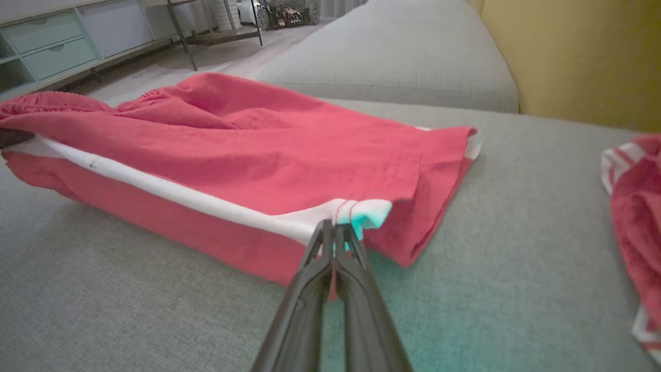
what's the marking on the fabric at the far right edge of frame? It has a white trim with red stripes on it.
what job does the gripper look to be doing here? Handling or folding clothes
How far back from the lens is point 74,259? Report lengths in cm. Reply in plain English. It's 17.1 cm away.
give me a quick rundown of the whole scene A gripper is at the edge of a red piece of clothing with white trim, lying on a grey couch-like surface. Another red and white piece is partly visible on the right, with a yellow upright surface behind it. In the background there's a cabinet with pale green drawer fronts and a small stand on the floor.
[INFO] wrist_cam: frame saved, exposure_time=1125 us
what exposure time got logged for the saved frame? 1125 us
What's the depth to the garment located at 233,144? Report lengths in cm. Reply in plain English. About 18.6 cm.
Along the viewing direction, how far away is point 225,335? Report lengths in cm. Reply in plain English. The camera is 12.8 cm from point 225,335.
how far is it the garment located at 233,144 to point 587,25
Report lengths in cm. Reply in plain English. I get 49.0 cm.
